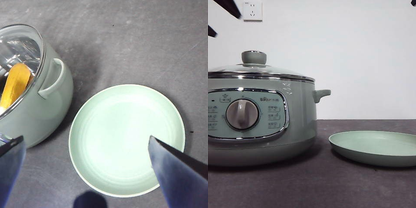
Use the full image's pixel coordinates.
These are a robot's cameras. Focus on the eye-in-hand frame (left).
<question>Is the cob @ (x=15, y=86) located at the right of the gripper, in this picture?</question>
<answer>nope</answer>
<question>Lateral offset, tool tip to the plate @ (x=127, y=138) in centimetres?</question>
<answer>7.3 to the right</answer>
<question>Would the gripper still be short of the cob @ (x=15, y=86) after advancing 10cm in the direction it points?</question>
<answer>yep</answer>
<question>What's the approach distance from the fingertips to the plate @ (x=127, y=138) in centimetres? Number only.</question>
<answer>19.2</answer>
